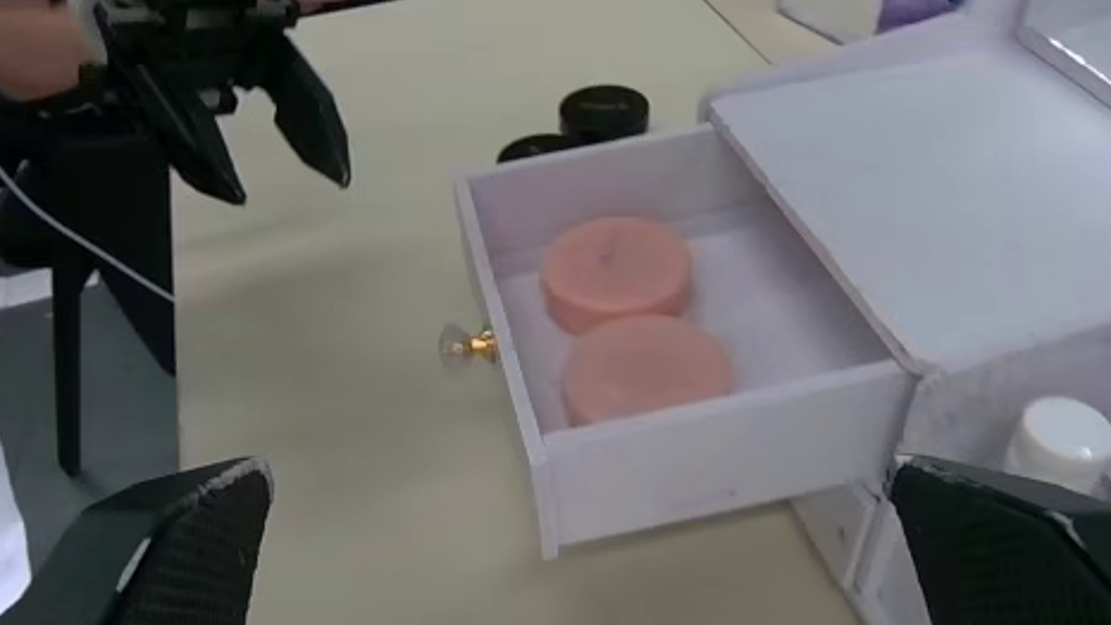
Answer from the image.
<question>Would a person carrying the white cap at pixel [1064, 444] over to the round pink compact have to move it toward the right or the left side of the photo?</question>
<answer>Left</answer>
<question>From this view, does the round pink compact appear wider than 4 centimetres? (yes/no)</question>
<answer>Yes</answer>
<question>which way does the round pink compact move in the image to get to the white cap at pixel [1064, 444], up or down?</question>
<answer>Down</answer>
